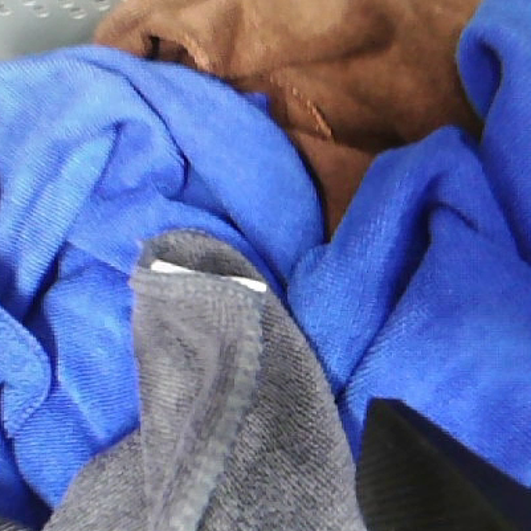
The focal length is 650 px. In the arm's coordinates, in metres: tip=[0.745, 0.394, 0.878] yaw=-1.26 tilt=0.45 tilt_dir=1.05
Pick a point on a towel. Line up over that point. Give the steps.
Towel: at (213, 438)
Going straight down, the gripper lands at: (191, 427)
Gap right in the image ≈ 0.005 m
Gap up in the image ≈ -0.001 m
Image right, in the arm's axes = (cos(yaw), sin(yaw)) = (cos(-1.26), sin(-1.26)) = (0.306, -0.952)
Image up, in the arm's axes = (-sin(yaw), cos(yaw)) = (0.952, 0.306)
Move = gap right × image right + gap up × image up = 0.005 × (0.306, -0.952) + (-0.001) × (0.952, 0.306) = (0.001, -0.005) m
Target = tip + move = (0.745, 0.394) + (0.001, -0.005) = (0.746, 0.389) m
Distance to move = √(0.001² + (-0.005)²) = 0.005 m
Lined up before the move (within 0.02 m)? 0.005 < 0.02, so yes
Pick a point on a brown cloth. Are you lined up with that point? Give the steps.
Brown cloth: at (333, 54)
Going straight down, the gripper lands at: (191, 427)
Gap right in the image ≈ 0.020 m
Gap up in the image ≈ 0.103 m
Image right, in the arm's axes = (cos(yaw), sin(yaw)) = (cos(-1.26), sin(-1.26)) = (0.306, -0.952)
Image up, in the arm's axes = (-sin(yaw), cos(yaw)) = (0.952, 0.306)
Move = gap right × image right + gap up × image up = 0.020 × (0.306, -0.952) + 0.103 × (0.952, 0.306) = (0.104, 0.012) m
Target = tip + move = (0.745, 0.394) + (0.104, 0.012) = (0.849, 0.406) m
Distance to move = √(0.104² + 0.012²) = 0.105 m
Lined up (within 0.02 m)? 0.105 ≥ 0.02, so no
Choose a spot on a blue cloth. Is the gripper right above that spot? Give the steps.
Blue cloth: at (56, 187)
Going straight down, the gripper lands at: (191, 427)
Gap right in the image ≈ -0.061 m
Gap up in the image ≈ 0.056 m
Image right, in the arm's axes = (cos(yaw), sin(yaw)) = (cos(-1.26), sin(-1.26)) = (0.306, -0.952)
Image up, in the arm's axes = (-sin(yaw), cos(yaw)) = (0.952, 0.306)
Move = gap right × image right + gap up × image up = -0.061 × (0.306, -0.952) + 0.056 × (0.952, 0.306) = (0.035, 0.075) m
Target = tip + move = (0.745, 0.394) + (0.035, 0.075) = (0.780, 0.469) m
Distance to move = √(0.035² + 0.075²) = 0.083 m
Lined up (within 0.02 m)? 0.083 ≥ 0.02, so no
